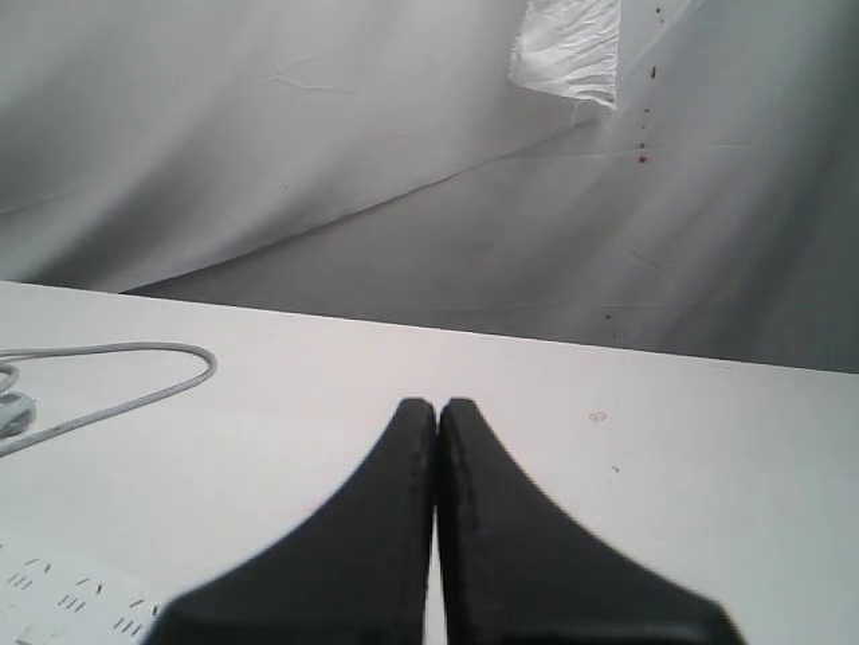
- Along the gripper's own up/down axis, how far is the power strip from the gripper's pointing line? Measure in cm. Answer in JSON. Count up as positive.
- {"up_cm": -23.1}
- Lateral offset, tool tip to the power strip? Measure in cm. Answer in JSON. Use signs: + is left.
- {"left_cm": 21.7}
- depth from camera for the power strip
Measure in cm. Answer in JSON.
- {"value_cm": 39.3}
